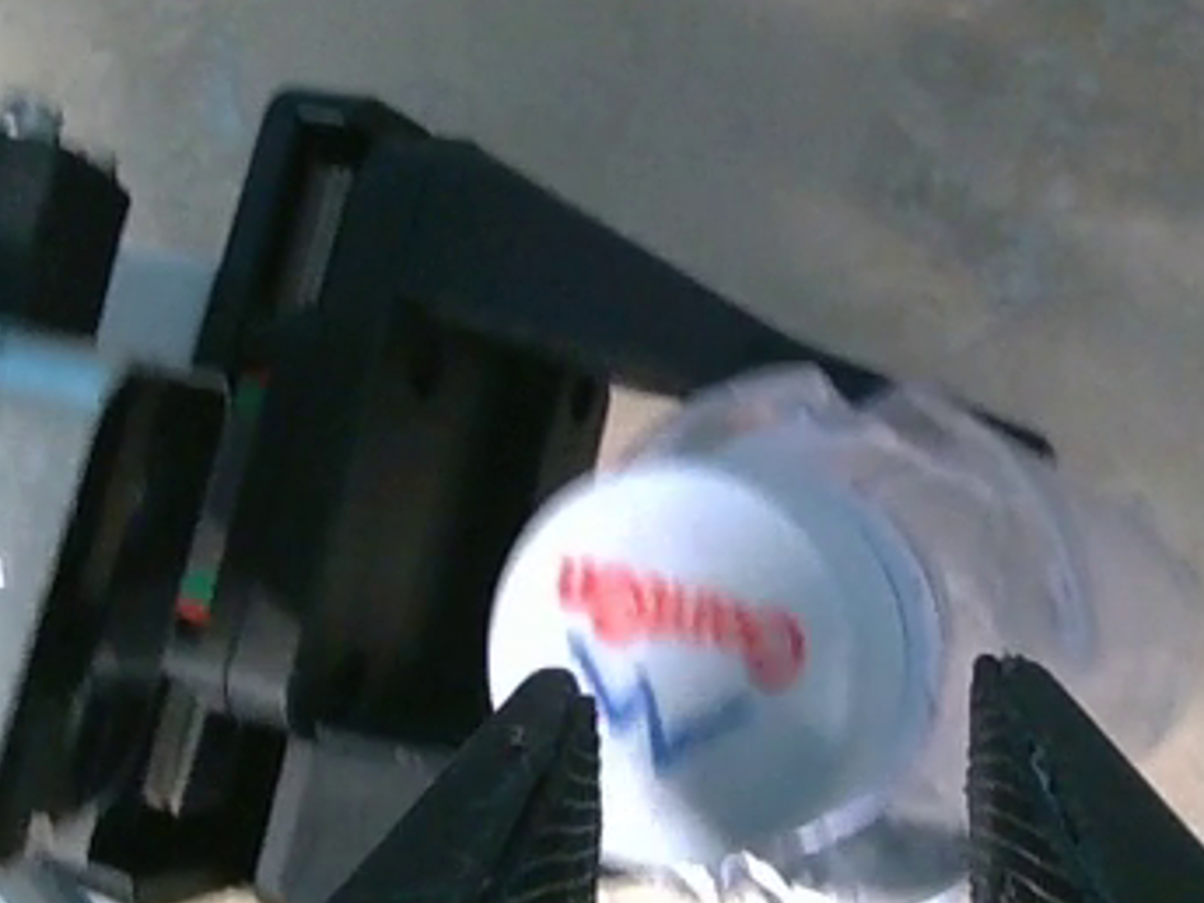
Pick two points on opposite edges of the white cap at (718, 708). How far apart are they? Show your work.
Real size: about 3.0 cm
Edges: (646, 465), (760, 847)
Apparent size = sqrt((760 - 646)^2 + (847 - 465)^2) = 399 px
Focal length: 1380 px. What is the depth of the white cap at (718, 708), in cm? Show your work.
Distance from the camera = focal length * real size / apparent size = 1380 * 3.0 / 399 = 10.4 cm
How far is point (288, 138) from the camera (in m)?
0.174
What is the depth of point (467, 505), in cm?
18.9
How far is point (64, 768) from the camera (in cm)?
10.8
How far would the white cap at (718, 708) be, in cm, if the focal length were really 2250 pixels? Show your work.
Distance from the camera = focal length * real size / apparent size = 2250 * 3.0 / 399 = 16.9 cm
